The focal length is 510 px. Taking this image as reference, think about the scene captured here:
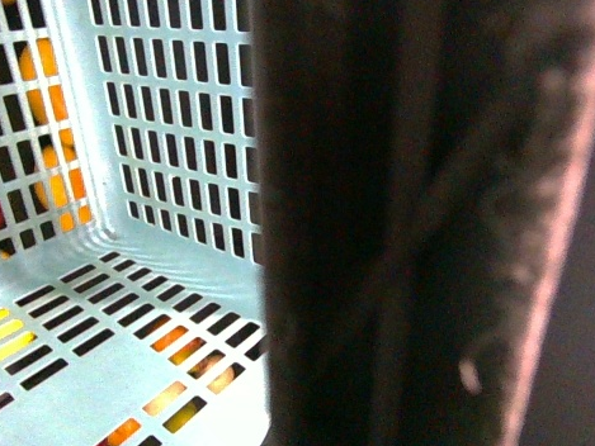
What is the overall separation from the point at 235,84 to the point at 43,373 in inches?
7.19

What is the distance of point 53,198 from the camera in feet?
1.102

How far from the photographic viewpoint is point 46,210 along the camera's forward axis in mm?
334

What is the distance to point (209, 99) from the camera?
0.287 metres

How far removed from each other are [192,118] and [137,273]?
10.9cm

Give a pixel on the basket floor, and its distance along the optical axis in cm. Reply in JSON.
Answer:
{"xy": [83, 351], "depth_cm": 27.3}

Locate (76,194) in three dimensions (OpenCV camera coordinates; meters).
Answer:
(-0.152, -0.020, 0.348)

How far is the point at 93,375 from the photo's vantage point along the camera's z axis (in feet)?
0.848

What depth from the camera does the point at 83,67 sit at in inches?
12.58

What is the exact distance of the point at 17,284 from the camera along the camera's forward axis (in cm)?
32.1

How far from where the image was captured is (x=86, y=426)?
23.2 centimetres

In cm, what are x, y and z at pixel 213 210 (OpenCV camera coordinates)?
(-5.3, -0.8, 31.9)

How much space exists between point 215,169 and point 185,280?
75mm

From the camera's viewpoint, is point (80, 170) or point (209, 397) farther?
point (80, 170)

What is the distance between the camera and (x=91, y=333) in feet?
0.939

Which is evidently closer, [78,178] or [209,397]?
[209,397]

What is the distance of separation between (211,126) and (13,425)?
0.597 ft
